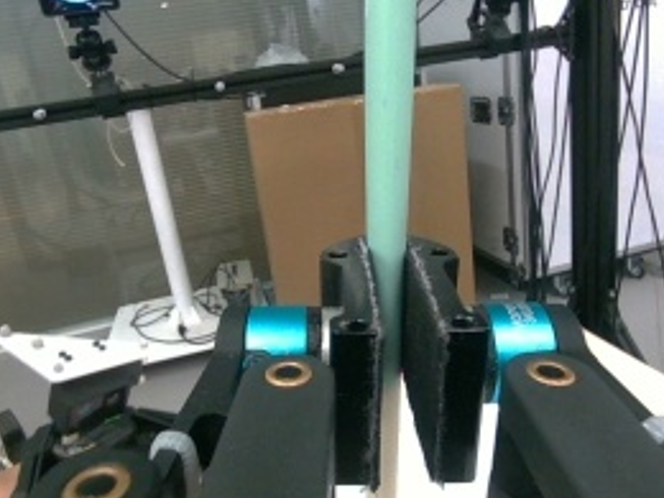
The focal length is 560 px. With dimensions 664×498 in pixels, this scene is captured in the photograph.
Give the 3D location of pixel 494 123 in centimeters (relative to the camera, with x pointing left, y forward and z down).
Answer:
(-68.2, 235.7, -52.6)

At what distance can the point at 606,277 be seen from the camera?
1443mm

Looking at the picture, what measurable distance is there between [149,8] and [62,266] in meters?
1.249

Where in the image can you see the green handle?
(392, 100)

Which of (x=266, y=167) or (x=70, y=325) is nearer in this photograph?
(x=266, y=167)

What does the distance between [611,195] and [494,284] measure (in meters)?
1.185

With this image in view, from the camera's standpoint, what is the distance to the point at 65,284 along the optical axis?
2.664m

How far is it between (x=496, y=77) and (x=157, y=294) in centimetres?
189.4

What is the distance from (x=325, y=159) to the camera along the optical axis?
6.641ft

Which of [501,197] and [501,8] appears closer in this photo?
[501,8]

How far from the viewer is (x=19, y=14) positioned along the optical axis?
89.17 inches

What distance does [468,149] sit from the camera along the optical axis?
8.410 feet

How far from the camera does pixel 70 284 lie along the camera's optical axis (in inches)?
105.08

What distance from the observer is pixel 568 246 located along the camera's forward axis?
158.6 centimetres

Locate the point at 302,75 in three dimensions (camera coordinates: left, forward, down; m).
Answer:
(0.066, 1.250, -0.387)

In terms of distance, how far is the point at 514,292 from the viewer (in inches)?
95.41

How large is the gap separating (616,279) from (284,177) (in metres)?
1.135

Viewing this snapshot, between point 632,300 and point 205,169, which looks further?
point 205,169
